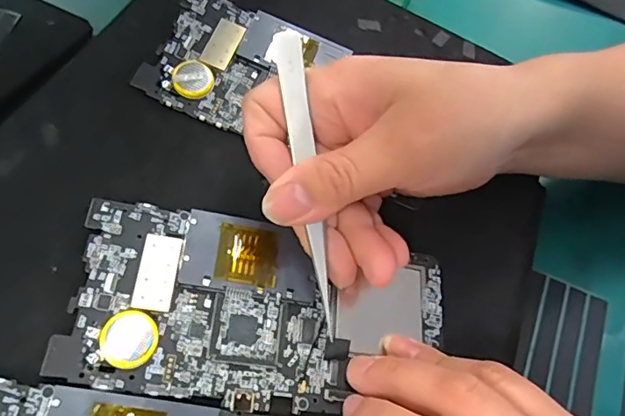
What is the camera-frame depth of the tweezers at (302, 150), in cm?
20.5
